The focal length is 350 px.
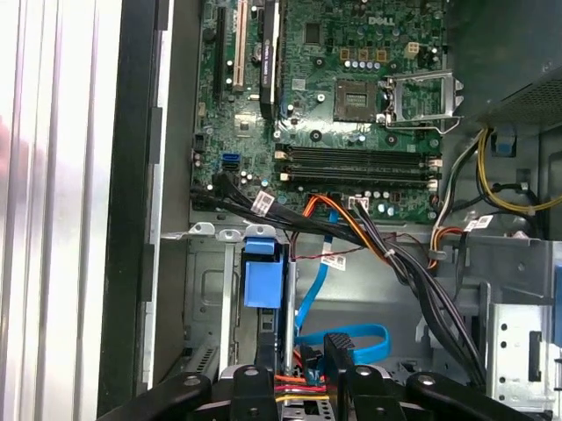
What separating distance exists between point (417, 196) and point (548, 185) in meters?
0.132

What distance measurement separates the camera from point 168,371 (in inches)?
11.11

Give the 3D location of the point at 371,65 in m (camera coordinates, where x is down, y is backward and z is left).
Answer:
(-0.147, -0.340, -0.091)

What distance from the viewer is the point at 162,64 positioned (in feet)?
0.636

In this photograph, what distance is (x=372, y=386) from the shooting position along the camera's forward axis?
0.107 m

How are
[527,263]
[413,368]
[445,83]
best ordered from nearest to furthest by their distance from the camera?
[527,263] < [445,83] < [413,368]

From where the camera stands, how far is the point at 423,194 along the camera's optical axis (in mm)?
344

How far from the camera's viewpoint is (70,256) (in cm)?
36.1

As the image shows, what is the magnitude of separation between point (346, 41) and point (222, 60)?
126 mm

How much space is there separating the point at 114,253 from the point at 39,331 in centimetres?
25.7

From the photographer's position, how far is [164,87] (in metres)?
0.194

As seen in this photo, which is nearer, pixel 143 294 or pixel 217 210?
pixel 143 294

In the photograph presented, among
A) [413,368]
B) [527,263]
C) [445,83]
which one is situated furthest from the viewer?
[413,368]

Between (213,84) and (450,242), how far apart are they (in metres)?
0.269

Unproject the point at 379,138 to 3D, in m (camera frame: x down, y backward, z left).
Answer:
(-0.076, -0.346, -0.100)

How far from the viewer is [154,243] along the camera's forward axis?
0.192 meters

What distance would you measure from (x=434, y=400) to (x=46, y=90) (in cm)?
43.8

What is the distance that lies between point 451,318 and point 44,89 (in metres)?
0.446

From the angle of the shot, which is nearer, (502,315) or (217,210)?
(502,315)

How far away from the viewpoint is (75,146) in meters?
0.365

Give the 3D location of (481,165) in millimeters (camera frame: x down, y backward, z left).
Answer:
(-46, -319, -187)

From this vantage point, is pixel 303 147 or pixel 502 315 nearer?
pixel 502 315

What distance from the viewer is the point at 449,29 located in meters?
0.349
